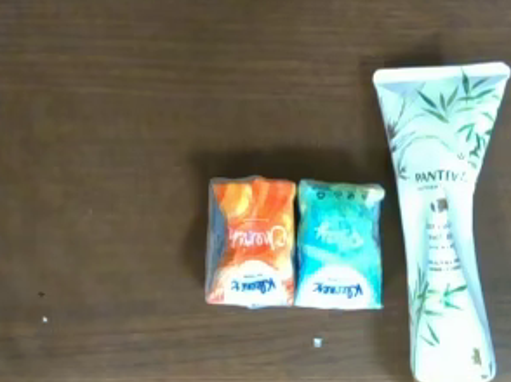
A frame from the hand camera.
Can the hand, opened 90 mm, get around the teal packet at (339, 207)?
a) No b) Yes
-> b)
Camera distance of the orange tissue pack at (251, 221)?
a) 327 mm b) 84 mm c) 165 mm
-> a)
Guess the length of the teal packet at (339, 207).
a) 316 mm b) 151 mm c) 72 mm
-> c)
What's the end-to-end length of the orange tissue pack at (251, 221)?
a) 160 mm b) 75 mm
-> b)
